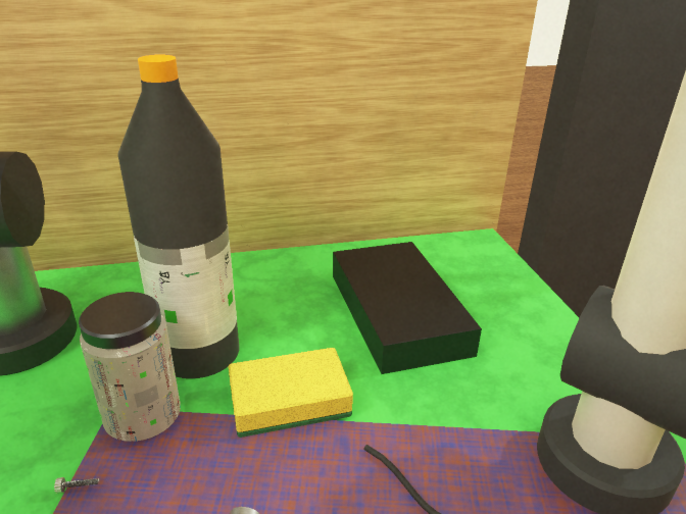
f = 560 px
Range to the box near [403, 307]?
about 63.1 centimetres
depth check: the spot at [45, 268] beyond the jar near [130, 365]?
yes
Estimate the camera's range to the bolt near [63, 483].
about 46.2 centimetres
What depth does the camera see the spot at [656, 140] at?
about 142.0 centimetres
